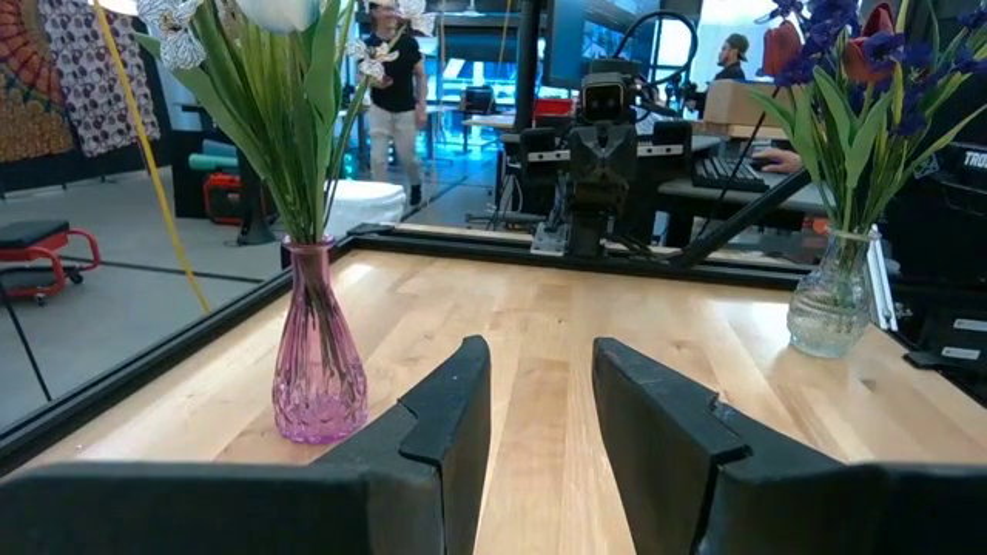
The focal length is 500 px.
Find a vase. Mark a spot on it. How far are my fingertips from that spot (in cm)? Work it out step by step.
Where the fingertips would meet: at (544, 370), depth ≈ 11.0 cm
Vase: at (320, 378), depth ≈ 34.7 cm
Ahead = object depth - fingertip depth = 34.7 - 11.0 = 23.7 cm
Right of the fingertips ≈ -13.4 cm
Down from the fingertips ≈ 4.7 cm
Straight-line distance = √(ahead² + right² + down²) = √(23.7² + (-13.4)² + 4.7²) = 27.6 cm
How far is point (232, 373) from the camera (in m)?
0.437
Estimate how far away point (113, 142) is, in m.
5.492
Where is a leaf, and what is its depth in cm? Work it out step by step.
Position in the image: (838, 107)
Edges: (822, 70), (850, 138)
Size in the image = √((850 - 822)² + (138 - 70)²) = 74 px
Physical size ≈ 6.4 cm
Distance from the camera = focal length × physical size / size in the image = 500 × 6.4 / 74 = 43.2 cm
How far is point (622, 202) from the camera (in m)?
0.714
